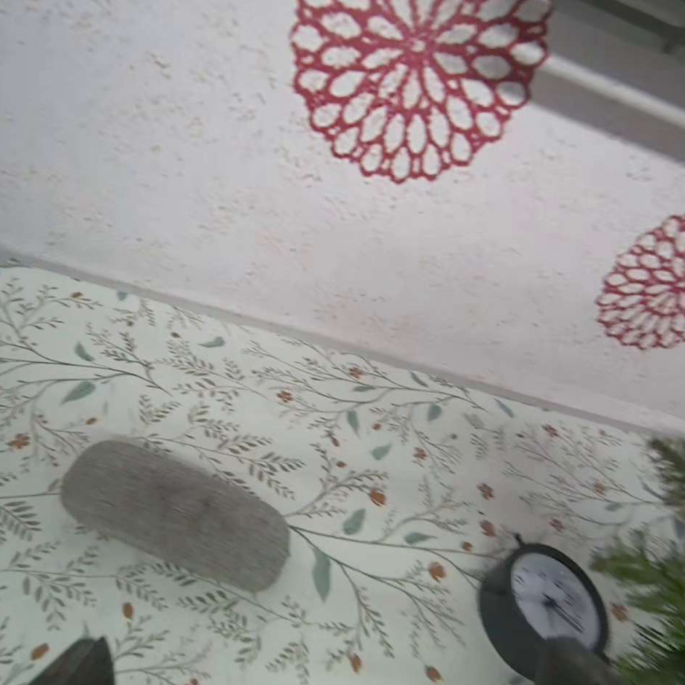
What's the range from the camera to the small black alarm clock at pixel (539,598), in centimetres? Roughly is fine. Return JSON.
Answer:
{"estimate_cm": 36}
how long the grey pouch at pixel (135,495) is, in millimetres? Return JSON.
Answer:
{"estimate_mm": 156}
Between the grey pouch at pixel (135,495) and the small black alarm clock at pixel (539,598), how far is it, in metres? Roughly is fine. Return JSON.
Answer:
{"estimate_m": 0.30}
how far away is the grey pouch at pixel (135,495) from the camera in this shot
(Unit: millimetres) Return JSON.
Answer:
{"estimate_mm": 325}
